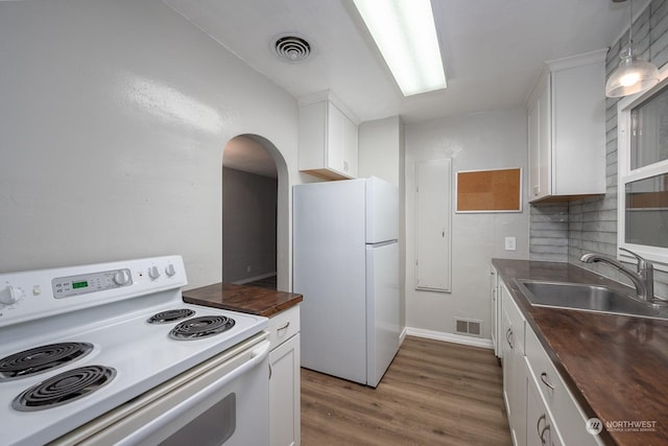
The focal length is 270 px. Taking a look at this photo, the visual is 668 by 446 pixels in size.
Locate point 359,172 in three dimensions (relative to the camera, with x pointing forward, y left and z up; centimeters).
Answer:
(299, -28, 55)

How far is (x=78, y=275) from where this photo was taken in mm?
1001

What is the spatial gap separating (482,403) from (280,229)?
200 cm

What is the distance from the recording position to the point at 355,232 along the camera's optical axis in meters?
2.15

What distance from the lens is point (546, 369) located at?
89 cm

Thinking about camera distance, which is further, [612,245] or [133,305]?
[612,245]

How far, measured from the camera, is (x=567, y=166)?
6.14 feet

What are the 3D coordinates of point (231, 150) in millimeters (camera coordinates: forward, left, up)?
(4180, 1589, 1113)

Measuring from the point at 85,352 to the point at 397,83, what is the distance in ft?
7.74

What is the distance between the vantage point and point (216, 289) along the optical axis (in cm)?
153

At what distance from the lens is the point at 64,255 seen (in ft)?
3.39

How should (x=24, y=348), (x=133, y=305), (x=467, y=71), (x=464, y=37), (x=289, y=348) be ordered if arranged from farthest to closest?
(x=467, y=71) > (x=464, y=37) > (x=289, y=348) > (x=133, y=305) > (x=24, y=348)

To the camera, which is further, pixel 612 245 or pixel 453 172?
pixel 453 172

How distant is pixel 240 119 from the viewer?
1.82 m

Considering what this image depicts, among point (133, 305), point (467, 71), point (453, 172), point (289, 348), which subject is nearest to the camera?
point (133, 305)

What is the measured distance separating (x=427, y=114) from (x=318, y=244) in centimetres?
179

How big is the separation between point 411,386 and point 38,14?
2864 mm

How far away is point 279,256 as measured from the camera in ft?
7.93

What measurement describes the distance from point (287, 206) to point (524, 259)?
7.61ft

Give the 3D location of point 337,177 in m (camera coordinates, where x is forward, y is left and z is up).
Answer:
(2.80, -0.04, 0.48)

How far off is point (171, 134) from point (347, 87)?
4.64ft

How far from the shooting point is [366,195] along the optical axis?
2111 millimetres

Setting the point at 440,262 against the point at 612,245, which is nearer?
the point at 612,245
